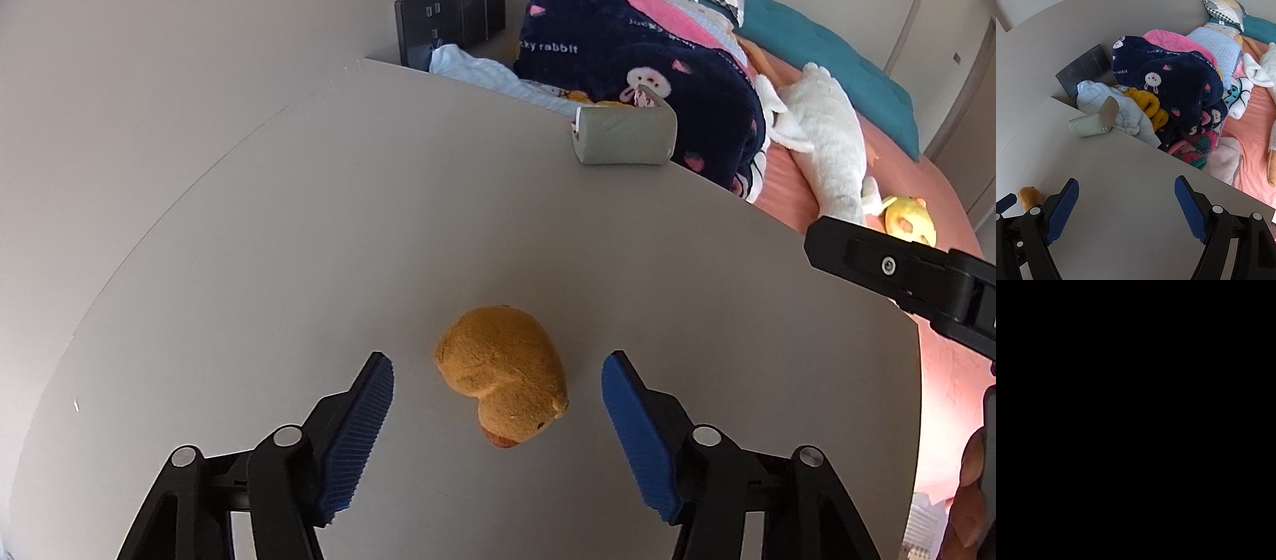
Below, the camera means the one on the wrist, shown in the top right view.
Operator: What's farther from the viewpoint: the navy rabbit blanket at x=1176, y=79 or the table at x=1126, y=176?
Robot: navy rabbit blanket
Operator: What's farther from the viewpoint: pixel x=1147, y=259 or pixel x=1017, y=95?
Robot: pixel x=1017, y=95
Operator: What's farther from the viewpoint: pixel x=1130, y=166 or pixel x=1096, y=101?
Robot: pixel x=1096, y=101
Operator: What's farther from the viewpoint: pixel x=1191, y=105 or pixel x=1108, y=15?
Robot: pixel x=1108, y=15
